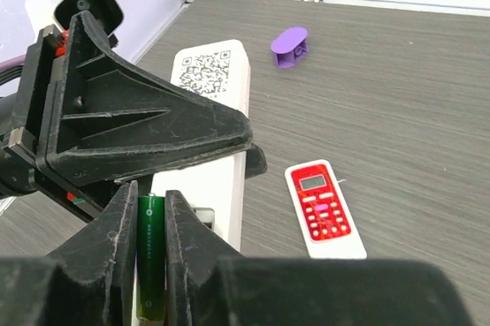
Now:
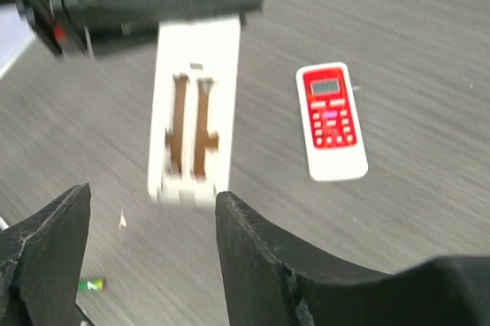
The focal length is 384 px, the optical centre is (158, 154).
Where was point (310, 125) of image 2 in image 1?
[305, 218]
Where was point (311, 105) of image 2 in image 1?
[303, 200]
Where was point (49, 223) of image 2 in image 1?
on the gripper
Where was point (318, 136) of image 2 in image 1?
[314, 229]
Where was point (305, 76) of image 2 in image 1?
[293, 174]
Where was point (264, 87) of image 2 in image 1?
[257, 187]
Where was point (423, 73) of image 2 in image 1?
[399, 162]
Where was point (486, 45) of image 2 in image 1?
[448, 132]
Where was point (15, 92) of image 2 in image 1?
[28, 212]
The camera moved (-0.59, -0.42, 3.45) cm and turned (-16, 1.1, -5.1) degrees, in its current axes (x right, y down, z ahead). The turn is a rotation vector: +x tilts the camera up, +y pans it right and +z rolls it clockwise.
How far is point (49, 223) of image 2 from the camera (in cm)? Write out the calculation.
In image 1: it moves with the camera, so can't triangulate
Depth by eye ≈ 10.3 cm
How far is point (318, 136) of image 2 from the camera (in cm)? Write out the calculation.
In image 1: (314, 229)
Lens distortion: small
With the camera's turn undone = (314, 229) rotated by (16, -1.1, 5.1) degrees = (300, 134)
Disparity in x = 300 - 318 = -18 px
Pixels from centre = 300 - 158 = 142 px
Depth = (focal length * move right - pixels from centre * move ahead) / disparity = (384 * (-0.59) - 142 * 3.45) / (-18) = (-226.56 - 489.9) / (-18) = -716.46 / (-18) = 39.8 cm
